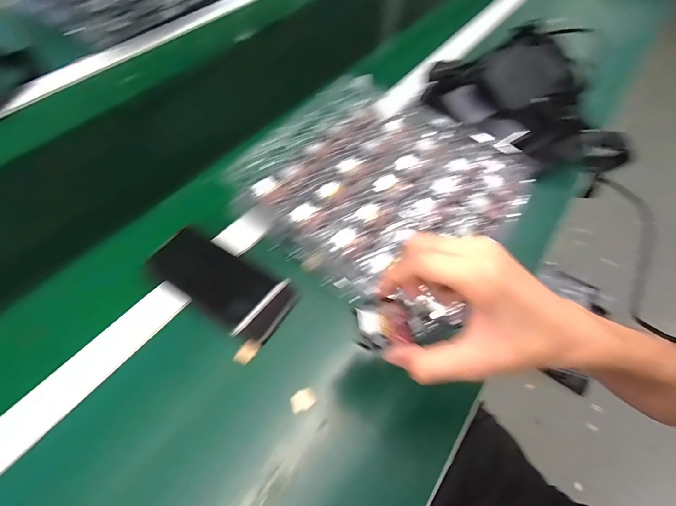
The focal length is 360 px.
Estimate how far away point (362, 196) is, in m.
0.424
